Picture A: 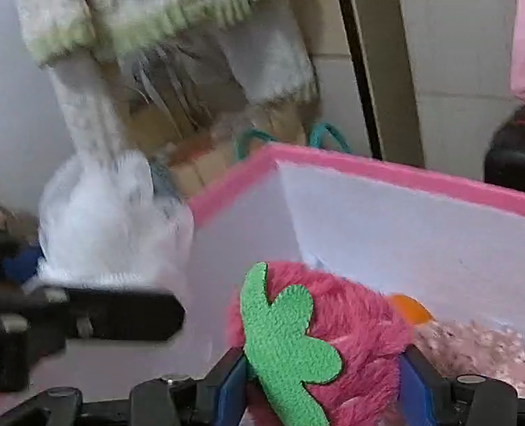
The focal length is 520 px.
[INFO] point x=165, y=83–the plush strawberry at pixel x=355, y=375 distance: 1504mm.
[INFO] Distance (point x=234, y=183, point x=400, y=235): 99mm.
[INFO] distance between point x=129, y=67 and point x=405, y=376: 1483mm.
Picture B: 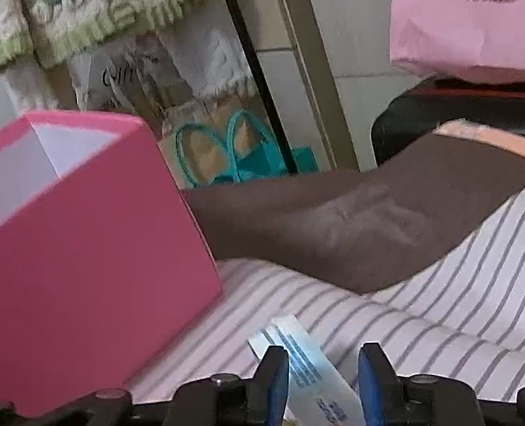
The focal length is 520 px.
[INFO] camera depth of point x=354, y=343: 234mm.
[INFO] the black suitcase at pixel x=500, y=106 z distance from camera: 658mm.
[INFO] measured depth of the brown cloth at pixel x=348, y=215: 373mm.
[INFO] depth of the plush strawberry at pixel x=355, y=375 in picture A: 131mm.
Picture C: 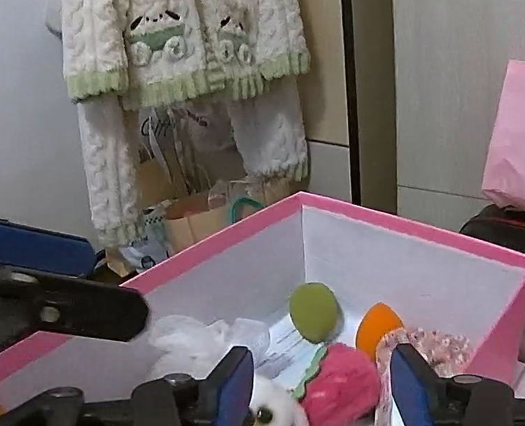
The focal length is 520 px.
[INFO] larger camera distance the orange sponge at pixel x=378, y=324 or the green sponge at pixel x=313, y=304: The green sponge.
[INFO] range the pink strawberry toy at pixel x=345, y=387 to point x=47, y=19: 1510mm.
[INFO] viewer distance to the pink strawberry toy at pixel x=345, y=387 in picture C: 300mm.
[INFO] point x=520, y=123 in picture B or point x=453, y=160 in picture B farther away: Point x=520, y=123 in picture B.
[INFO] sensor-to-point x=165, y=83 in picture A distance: 1533mm.
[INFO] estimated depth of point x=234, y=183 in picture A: 306mm.
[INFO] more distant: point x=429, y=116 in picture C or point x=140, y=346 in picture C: Point x=429, y=116 in picture C.
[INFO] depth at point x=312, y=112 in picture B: 1297mm.
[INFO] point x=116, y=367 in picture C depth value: 330mm.
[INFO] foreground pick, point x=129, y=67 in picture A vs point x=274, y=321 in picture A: Point x=274, y=321 in picture A.
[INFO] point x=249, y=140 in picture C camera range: 1364mm.
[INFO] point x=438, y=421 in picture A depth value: 94mm.
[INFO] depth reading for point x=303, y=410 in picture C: 288mm.
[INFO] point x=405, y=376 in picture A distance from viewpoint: 125mm.
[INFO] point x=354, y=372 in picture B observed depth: 220mm.
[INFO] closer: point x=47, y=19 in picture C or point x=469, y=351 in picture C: Point x=469, y=351 in picture C.
